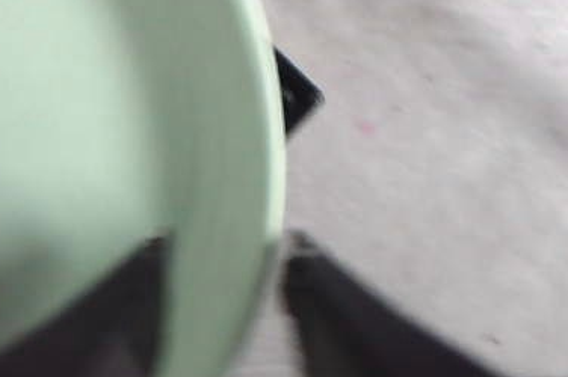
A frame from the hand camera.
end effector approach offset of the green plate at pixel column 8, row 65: 0.08 m
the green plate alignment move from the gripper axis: left by 0.06 m; up by 0.02 m
